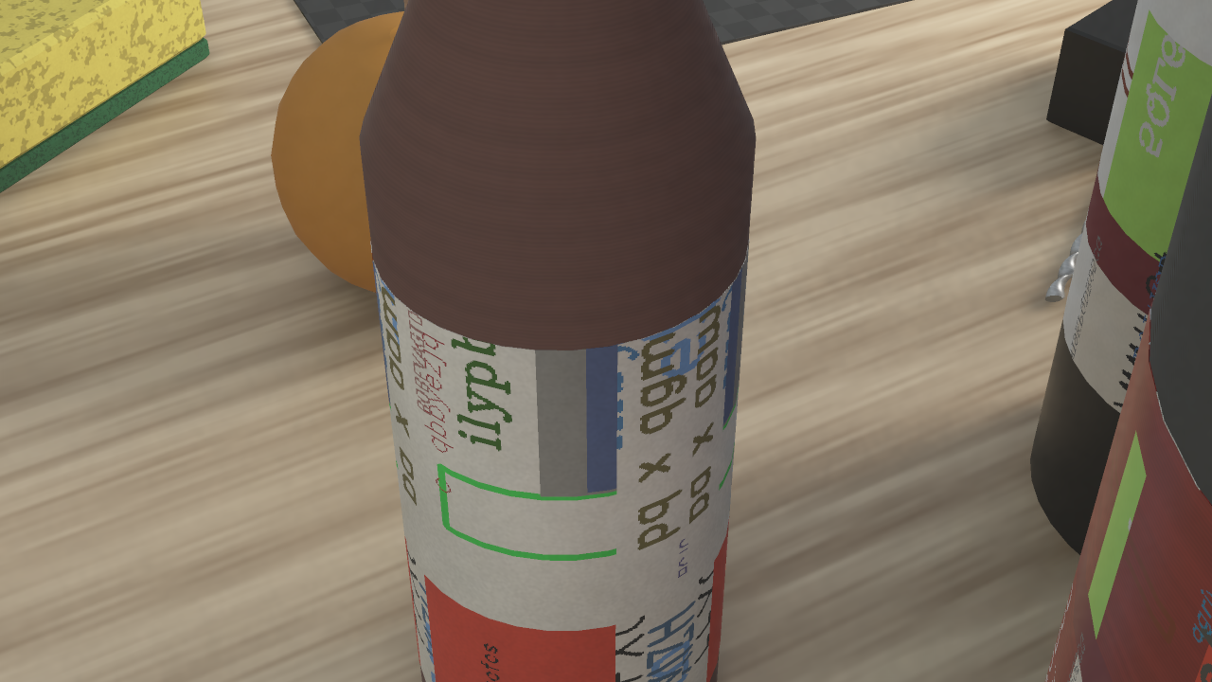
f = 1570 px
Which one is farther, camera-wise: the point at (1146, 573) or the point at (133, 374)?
the point at (133, 374)
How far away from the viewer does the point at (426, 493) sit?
24.3 cm
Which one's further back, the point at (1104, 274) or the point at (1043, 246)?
the point at (1043, 246)
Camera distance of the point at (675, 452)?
23.2 cm
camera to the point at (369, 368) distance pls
37.3 cm
